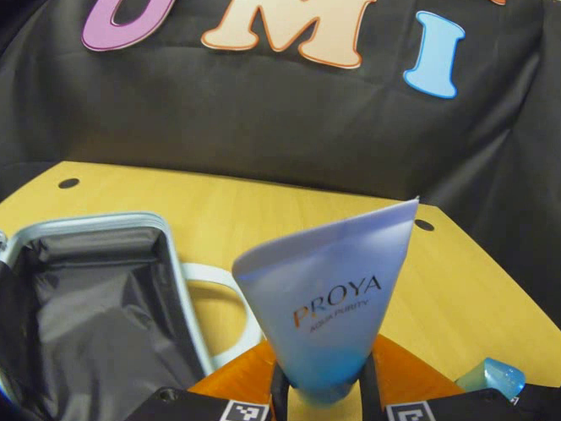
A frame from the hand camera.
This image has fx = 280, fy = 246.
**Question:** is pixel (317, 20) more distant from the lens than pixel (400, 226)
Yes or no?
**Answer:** yes

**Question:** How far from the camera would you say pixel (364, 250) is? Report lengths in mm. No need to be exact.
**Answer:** roughly 68 millimetres

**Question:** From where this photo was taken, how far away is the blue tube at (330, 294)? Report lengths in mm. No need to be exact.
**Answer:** roughly 70 millimetres

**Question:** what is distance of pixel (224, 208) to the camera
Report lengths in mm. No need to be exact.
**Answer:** roughly 512 millimetres

